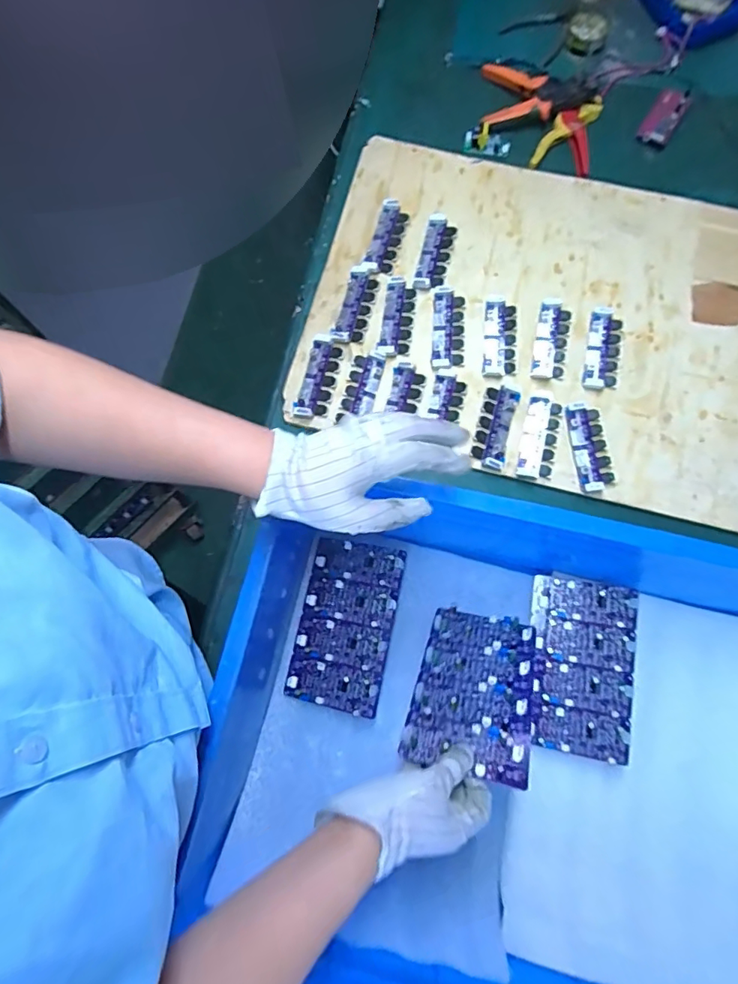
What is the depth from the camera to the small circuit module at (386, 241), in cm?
77.3
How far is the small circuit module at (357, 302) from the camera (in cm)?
74.6
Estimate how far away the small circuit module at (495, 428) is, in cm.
70.1
